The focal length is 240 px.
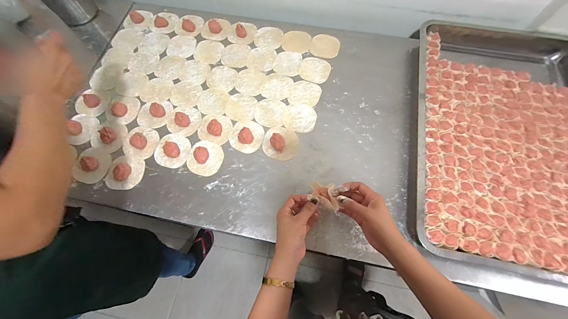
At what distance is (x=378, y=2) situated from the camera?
0.662 m

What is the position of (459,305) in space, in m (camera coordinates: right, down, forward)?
(0.228, 0.190, 0.311)

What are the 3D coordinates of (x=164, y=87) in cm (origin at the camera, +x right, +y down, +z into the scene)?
(-31.2, -18.8, 62.4)

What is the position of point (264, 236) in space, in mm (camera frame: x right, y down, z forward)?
(-40, 158, 489)

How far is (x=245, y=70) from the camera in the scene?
64.1cm

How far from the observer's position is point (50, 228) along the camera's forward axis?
324 mm

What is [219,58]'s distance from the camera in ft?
2.146

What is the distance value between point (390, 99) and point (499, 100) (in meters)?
0.234

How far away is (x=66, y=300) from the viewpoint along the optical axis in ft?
1.675

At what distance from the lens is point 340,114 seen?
58.5 centimetres

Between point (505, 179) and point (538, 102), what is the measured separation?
22.6cm

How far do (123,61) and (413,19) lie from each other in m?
0.812

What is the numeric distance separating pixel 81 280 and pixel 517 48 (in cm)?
124.7

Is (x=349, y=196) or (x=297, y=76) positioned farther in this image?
(x=297, y=76)

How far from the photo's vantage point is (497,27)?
640mm

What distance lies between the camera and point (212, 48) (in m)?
0.667

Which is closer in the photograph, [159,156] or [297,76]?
[159,156]

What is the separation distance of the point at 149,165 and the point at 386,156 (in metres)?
0.539

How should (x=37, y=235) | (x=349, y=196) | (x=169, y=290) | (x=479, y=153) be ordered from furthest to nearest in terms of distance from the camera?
(x=169, y=290), (x=479, y=153), (x=349, y=196), (x=37, y=235)

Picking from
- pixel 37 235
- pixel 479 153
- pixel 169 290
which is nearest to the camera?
pixel 37 235

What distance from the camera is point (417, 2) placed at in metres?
0.639

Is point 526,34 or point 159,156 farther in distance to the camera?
point 526,34

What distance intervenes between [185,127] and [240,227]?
0.276 m
